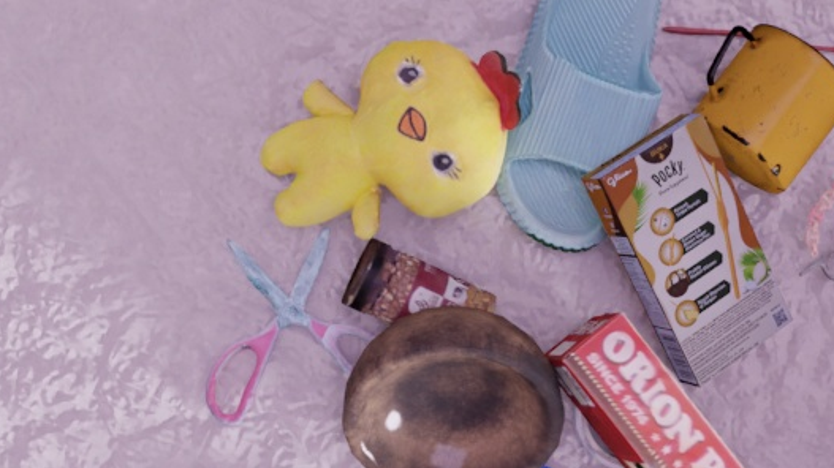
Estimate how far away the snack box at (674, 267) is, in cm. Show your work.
Edges: (634, 142), (741, 357)
Physical span ≈ 18.7 cm
Apparent span = √((741 − 634)² + (357 − 142)²) = 240 px
Focal length ≈ 1450 px
Distance = focal length × physical span ÷ apparent span = 1450 × 18.7 ÷ 240 = 113.0 cm
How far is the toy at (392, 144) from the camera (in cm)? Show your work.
Edges: (260, 148), (507, 146)
Physical span ≈ 18.5 cm
Apparent span = √((507 − 260)² + (148 − 146)²) = 247 px
Distance = focal length × physical span ÷ apparent span = 1450 × 18.5 ÷ 247 = 108.6 cm
